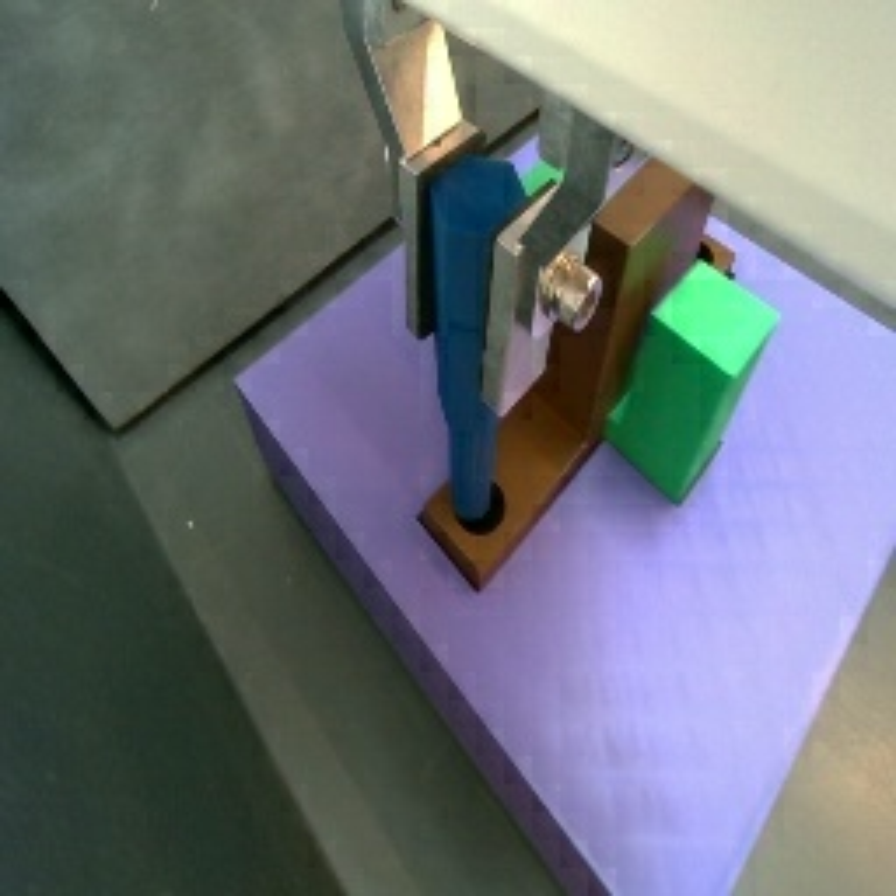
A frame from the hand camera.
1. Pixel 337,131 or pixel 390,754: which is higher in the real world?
pixel 337,131
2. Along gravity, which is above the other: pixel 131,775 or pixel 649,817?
pixel 131,775
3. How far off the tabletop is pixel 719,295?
108 millimeters
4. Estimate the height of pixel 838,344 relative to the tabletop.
53 millimeters
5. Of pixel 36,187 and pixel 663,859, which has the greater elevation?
pixel 36,187
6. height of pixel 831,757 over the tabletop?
0 millimeters
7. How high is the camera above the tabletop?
234 millimeters
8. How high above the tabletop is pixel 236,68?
83 millimeters
